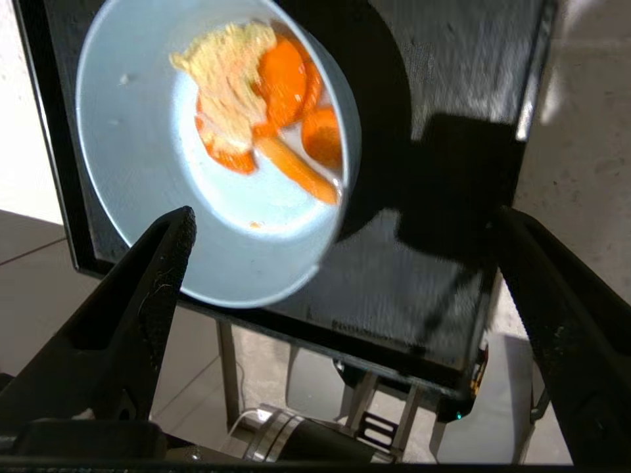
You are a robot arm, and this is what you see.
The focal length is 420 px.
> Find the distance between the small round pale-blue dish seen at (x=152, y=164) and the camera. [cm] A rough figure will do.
approx. 20 centimetres
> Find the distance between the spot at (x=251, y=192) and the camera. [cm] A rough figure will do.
approx. 20 centimetres
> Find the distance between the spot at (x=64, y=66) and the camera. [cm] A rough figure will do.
approx. 24 centimetres
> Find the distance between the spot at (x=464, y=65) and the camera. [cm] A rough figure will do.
approx. 16 centimetres
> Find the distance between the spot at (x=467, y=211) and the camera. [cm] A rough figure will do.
approx. 17 centimetres
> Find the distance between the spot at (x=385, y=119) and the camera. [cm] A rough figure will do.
approx. 17 centimetres
